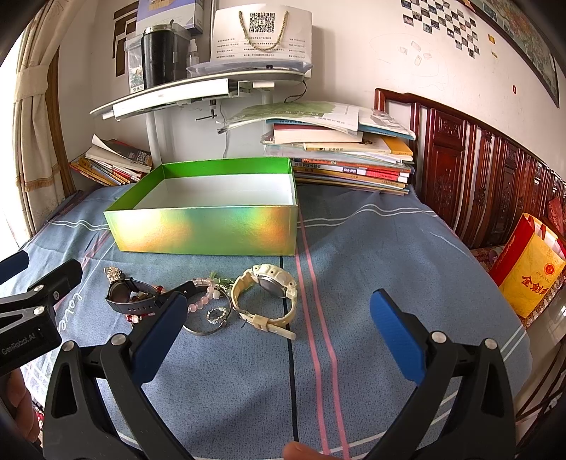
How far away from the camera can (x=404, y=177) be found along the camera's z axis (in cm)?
40.2

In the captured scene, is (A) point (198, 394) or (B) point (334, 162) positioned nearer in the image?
(A) point (198, 394)

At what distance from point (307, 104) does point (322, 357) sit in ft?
1.520

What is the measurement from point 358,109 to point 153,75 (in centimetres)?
44.1

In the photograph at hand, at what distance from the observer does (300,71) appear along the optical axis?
31.6 cm

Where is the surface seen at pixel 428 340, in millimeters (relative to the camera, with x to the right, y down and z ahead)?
(56, 42, 61)

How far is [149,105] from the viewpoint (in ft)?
0.959

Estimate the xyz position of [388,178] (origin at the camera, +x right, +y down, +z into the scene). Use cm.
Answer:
(23.1, -10.8, 41.2)

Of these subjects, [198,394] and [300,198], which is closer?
[198,394]

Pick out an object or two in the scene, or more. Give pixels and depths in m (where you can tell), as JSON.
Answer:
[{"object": "box", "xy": [205, 233], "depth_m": 0.255}, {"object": "small ring", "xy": [217, 314]}]

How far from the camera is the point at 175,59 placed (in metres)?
0.324

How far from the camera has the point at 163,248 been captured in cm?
27.0

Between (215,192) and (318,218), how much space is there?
0.214m

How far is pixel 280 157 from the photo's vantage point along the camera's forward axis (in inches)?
15.74

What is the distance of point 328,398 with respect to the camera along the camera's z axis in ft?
0.429

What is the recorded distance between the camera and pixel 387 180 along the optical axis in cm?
41.3

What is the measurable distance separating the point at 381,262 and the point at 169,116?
68.7cm

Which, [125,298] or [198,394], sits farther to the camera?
[125,298]
